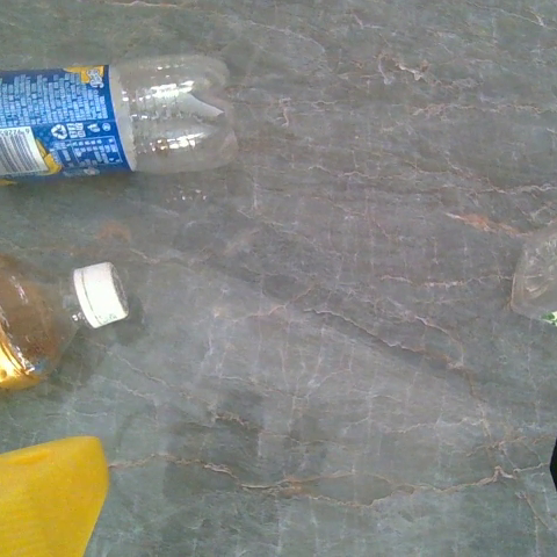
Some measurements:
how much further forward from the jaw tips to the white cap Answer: 5 inches
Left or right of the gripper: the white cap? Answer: left
